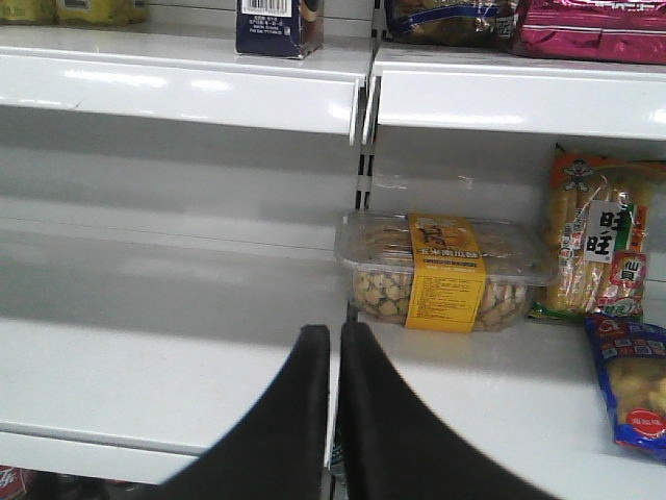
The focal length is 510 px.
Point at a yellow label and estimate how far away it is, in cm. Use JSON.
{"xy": [450, 270], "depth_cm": 52.6}
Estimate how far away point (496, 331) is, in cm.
58.2
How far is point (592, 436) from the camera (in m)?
0.448
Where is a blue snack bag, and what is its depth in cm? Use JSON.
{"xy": [628, 348], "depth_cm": 51.6}
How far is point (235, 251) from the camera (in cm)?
73.0
